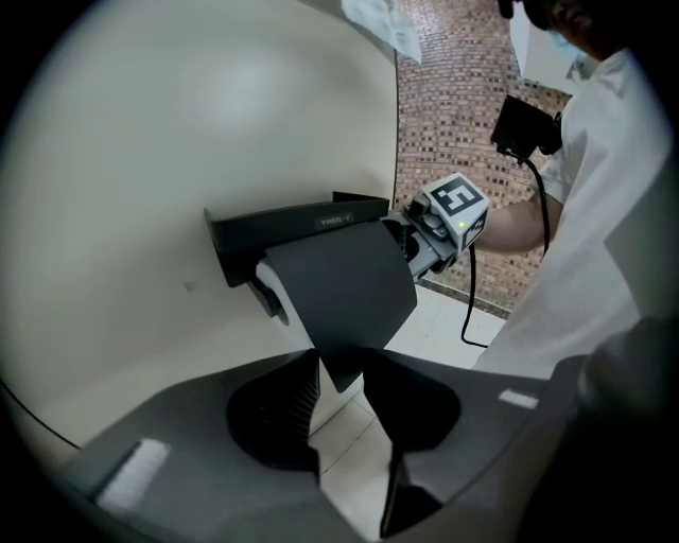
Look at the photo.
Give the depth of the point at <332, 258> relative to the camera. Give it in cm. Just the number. 11.4
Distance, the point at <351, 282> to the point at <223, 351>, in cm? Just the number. 22.0
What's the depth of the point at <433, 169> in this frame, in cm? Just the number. 134.1
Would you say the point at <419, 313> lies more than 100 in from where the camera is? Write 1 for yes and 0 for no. 0
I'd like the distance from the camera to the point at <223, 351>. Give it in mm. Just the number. 187
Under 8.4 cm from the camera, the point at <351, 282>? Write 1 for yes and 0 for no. 0
